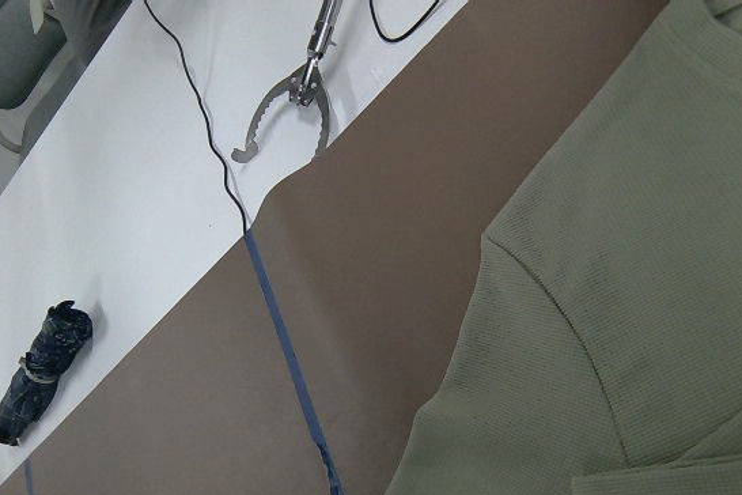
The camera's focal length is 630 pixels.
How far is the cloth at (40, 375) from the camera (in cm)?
86.0
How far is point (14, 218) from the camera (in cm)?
115.9
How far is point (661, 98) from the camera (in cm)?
32.7
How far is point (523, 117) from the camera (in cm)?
37.9
